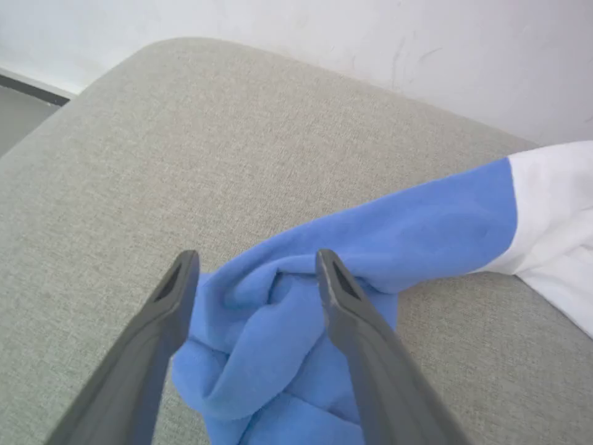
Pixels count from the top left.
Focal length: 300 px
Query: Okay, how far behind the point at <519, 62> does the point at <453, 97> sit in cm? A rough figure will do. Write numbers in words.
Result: Six centimetres
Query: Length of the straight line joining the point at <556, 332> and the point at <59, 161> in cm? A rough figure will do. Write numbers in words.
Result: Thirty-seven centimetres
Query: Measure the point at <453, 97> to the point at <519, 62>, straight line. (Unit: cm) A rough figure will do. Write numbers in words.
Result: Eight centimetres
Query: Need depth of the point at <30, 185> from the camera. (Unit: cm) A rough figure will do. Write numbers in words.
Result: Twenty centimetres
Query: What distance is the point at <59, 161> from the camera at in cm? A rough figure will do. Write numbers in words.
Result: Twenty-two centimetres
